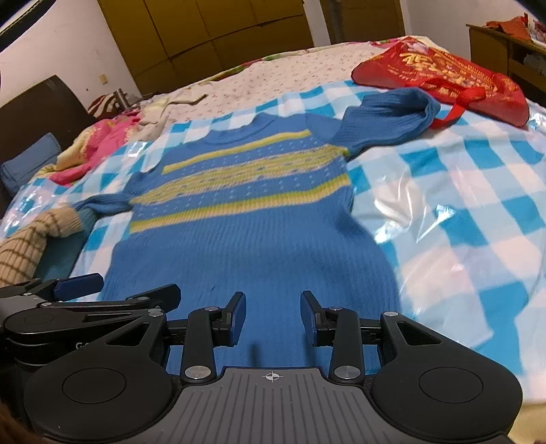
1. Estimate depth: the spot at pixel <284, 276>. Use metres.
About 0.231 m from the camera.
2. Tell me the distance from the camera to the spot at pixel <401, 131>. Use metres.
Close to 0.317 m.
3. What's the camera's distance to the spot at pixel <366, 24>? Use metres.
Its depth is about 1.874 m.
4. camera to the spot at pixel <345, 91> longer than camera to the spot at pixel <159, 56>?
No.
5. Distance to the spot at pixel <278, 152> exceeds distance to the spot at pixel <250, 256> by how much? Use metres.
It's 0.145 m deeper.
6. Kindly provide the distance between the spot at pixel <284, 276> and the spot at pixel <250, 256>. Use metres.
Just about 0.042 m.
